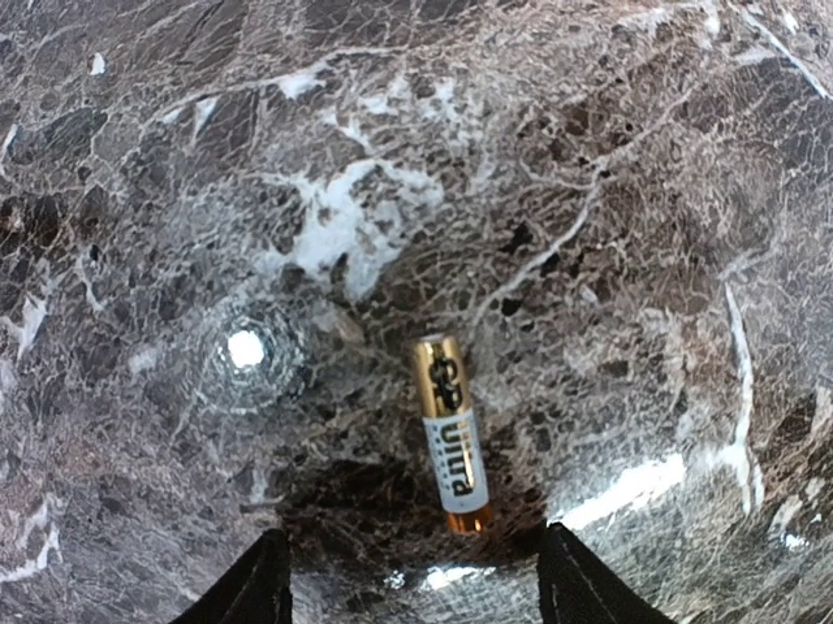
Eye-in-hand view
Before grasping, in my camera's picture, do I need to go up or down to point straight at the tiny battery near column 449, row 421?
up
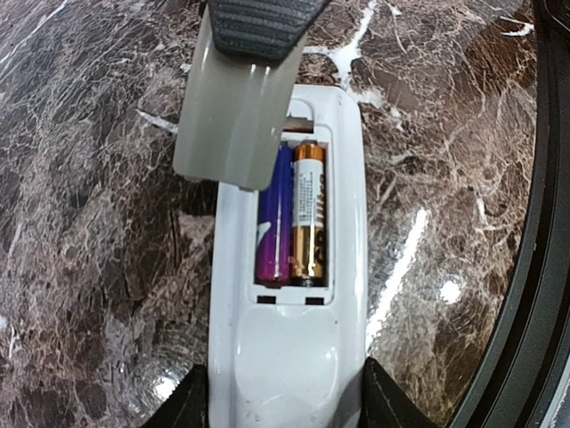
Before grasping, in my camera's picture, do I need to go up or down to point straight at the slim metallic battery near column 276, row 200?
up
